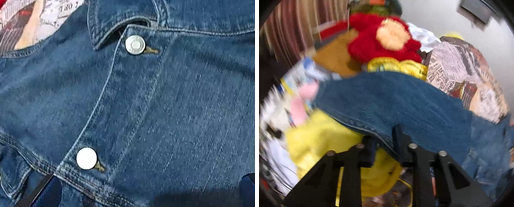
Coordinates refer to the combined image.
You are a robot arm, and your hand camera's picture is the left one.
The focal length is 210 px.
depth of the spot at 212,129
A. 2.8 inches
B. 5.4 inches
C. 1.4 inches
B

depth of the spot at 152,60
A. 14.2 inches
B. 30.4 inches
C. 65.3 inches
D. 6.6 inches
D

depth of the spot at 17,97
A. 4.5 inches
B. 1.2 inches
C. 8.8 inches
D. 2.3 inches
C

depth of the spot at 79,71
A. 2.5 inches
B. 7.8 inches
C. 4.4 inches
B

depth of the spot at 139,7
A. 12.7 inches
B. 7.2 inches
B

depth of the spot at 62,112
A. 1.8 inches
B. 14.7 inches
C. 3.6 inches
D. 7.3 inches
D

